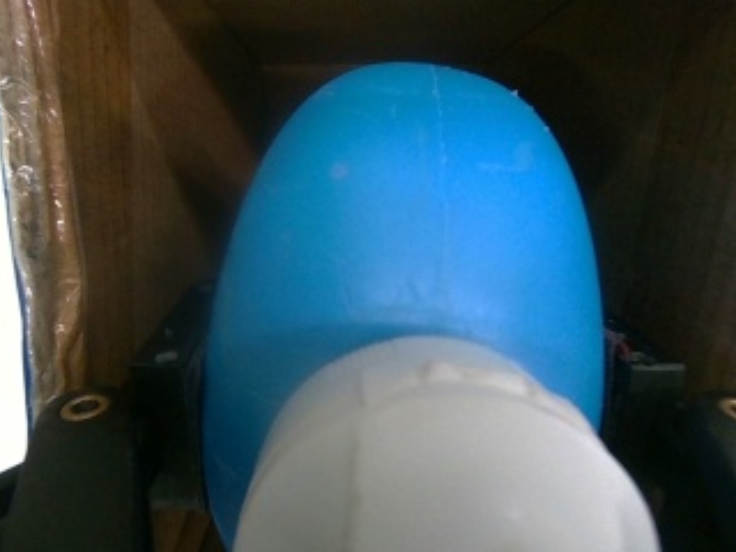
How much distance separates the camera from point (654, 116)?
95mm

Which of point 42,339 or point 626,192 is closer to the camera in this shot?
point 42,339

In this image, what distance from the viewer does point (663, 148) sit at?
0.302ft

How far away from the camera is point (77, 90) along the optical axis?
0.216ft

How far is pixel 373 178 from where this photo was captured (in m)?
0.066

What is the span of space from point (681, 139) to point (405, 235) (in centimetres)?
5.5

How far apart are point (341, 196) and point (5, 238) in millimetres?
231

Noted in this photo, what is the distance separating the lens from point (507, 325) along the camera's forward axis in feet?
0.223

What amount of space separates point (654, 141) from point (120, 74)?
0.301ft

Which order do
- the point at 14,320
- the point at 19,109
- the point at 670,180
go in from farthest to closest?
the point at 14,320 → the point at 670,180 → the point at 19,109

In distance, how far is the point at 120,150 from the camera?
0.070m

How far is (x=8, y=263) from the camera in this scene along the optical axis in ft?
0.744

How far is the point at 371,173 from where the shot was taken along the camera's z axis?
0.219ft

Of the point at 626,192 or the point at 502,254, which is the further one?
the point at 626,192

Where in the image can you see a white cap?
(440, 449)

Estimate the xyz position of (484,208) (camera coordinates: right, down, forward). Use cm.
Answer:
(1.5, -0.9, 6.7)

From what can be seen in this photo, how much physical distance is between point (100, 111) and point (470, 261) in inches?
2.10

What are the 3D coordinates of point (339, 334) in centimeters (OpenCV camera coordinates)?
(-0.4, 0.8, 6.5)
